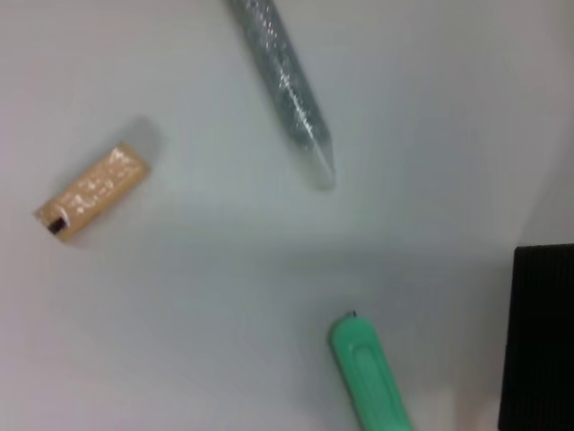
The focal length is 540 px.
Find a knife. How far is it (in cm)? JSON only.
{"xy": [369, 382], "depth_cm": 18.1}
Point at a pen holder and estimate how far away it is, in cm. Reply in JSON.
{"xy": [538, 341], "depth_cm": 19.3}
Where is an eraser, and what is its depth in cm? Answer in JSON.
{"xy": [91, 192], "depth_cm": 15.2}
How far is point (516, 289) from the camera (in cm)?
21.0
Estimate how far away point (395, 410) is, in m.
0.181
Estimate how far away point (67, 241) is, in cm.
16.8
